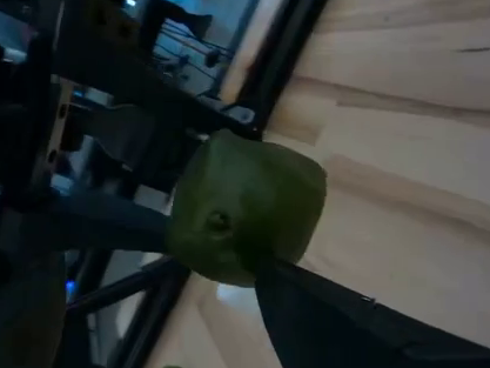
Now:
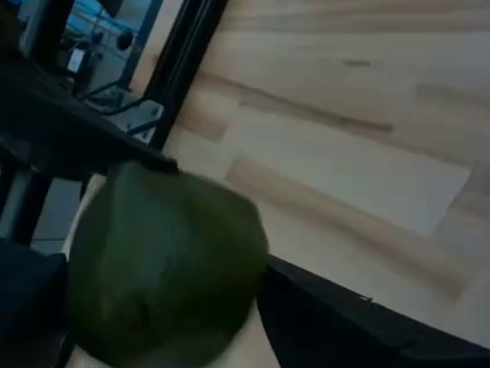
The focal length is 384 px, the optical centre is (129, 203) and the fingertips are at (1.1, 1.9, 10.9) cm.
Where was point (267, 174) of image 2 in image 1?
[366, 172]
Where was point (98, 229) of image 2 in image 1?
[198, 166]
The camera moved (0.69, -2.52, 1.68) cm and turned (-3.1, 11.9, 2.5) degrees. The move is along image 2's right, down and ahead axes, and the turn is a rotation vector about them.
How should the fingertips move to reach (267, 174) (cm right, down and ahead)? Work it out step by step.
In image 1: (366, 172)
Lens distortion: small
Corrected for the turn = (366, 172) rotated by (3.1, -11.9, -2.5) degrees = (266, 147)
Shift in y = 147 − 174 = -27 px
Pixels from centre = 147 − 203 = -56 px
Depth = (focal length × move down − pixels from centre × move ahead) ÷ shift = (384 × (-2.52) − (-56) × 1.68) ÷ (-27) = (-967.68 − (-94.08)) ÷ (-27) = -873.6 ÷ (-27) = 32.4 cm
Right of the camera = (x − centre x) × depth ÷ focal length = (267 − 129) × 32.4 ÷ 384 = 11.6 cm
Down from the camera = (y − centre y) × depth ÷ focal length = (174 − 203) × 32.4 ÷ 384 = -2.4 cm
Offset = (right, down, depth) − fingertips = (11.6, -2.4, 32.4) − (1.1, 1.9, 10.9) = (10.5, -4.3, 21.5) cm
Is that point where the fingertips would close? no
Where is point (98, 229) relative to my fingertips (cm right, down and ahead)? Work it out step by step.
In image 1: (198, 166)
Lens distortion: small
Corrected for the turn = (198, 166) rotated by (3.1, -11.9, -2.5) degrees = (116, 144)
Shift in y = 144 − 229 = -85 px
Pixels from centre = 144 − 203 = -59 px
Depth = (focal length × move down − pixels from centre × move ahead) ÷ shift = (384 × (-2.52) − (-59) × 1.68) ÷ (-85) = (-967.68 − (-99.12)) ÷ (-85) = -868.56 ÷ (-85) = 10.2 cm
Right of the camera = (x − centre x) × depth ÷ focal length = (98 − 129) × 10.2 ÷ 384 = -0.8 cm
Down from the camera = (y − centre y) × depth ÷ focal length = (229 − 203) × 10.2 ÷ 384 = 0.7 cm
Offset = (right, down, depth) − fingertips = (-0.8, 0.7, 10.2) − (1.1, 1.9, 10.9) = (-1.9, -1.2, -0.7) cm
Is that point where the fingertips would close? maybe
